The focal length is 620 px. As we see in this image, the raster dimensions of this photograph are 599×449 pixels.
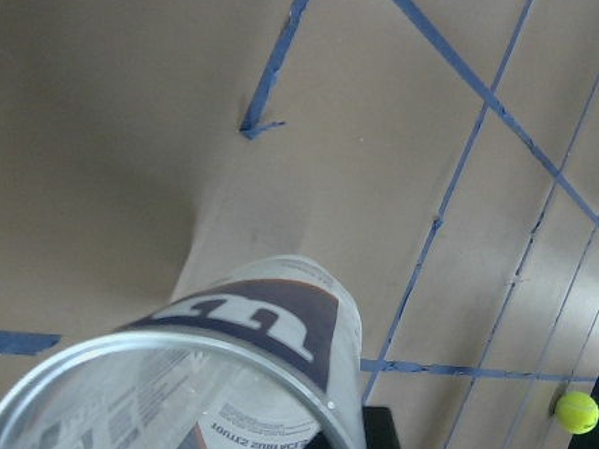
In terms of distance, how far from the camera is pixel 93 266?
11.00 inches

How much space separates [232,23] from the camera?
292mm

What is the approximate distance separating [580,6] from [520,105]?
125 millimetres

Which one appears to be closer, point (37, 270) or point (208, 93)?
point (37, 270)

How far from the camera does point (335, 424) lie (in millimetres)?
131

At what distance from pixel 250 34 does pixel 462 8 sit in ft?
0.653

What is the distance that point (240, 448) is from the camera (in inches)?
10.47

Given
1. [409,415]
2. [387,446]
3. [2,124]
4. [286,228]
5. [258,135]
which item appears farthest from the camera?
[409,415]

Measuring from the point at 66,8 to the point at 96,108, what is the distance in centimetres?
4.0

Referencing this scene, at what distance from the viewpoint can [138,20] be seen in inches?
10.08

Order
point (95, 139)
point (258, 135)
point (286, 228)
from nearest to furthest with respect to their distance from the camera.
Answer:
point (95, 139) → point (258, 135) → point (286, 228)

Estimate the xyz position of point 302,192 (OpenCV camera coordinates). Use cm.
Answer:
(0.2, -1.9, 37.1)

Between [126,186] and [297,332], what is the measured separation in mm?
141

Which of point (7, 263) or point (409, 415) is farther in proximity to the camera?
point (409, 415)

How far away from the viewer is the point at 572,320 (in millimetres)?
952

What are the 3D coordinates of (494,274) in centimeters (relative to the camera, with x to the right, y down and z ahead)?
(20.2, 5.2, 64.7)

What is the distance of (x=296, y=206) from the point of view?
0.370m

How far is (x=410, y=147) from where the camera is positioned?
445 mm

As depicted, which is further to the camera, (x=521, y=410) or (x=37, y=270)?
(x=521, y=410)

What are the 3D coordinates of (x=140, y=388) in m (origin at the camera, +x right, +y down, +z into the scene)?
(-0.057, 0.059, 0.226)

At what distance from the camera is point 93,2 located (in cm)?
23.9

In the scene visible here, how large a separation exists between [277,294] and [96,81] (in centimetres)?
12.2

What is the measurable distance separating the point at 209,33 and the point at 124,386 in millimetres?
159
